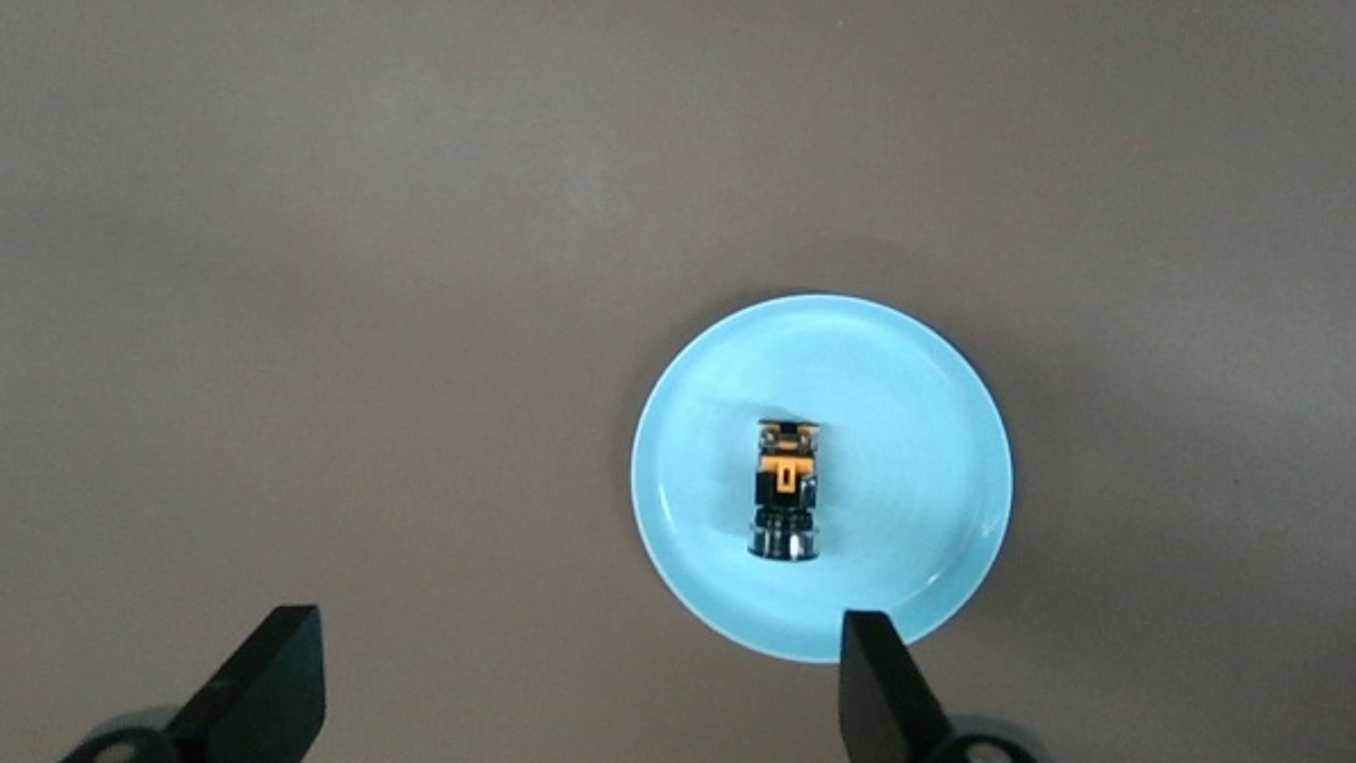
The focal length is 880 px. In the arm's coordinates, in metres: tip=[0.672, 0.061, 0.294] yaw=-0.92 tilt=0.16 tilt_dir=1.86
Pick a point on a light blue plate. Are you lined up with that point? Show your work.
Light blue plate: pixel (914, 464)
Spot straight below the gripper: (702, 426)
Offset right in the picture ≈ 0.106 m
Offset up in the picture ≈ -0.018 m
Picture right, in the arm's axes = (cos(yaw), sin(yaw)) = (cos(-0.92), sin(-0.92)) = (0.606, -0.796)
Picture up, in the arm's axes = (-sin(yaw), cos(yaw)) = (0.796, 0.606)
Move = offset right · picture right + offset up · picture up = 0.106 · (0.606, -0.796) + (-0.018) · (0.796, 0.606) = (0.050, -0.095) m
New position = tip + move = (0.672, 0.061) + (0.050, -0.095) = (0.722, -0.034) m
Length of the move = √(0.050² + (-0.095)²) = 0.107 m
Lined up (within 0.02 m)? 0.107 ≥ 0.02, so no
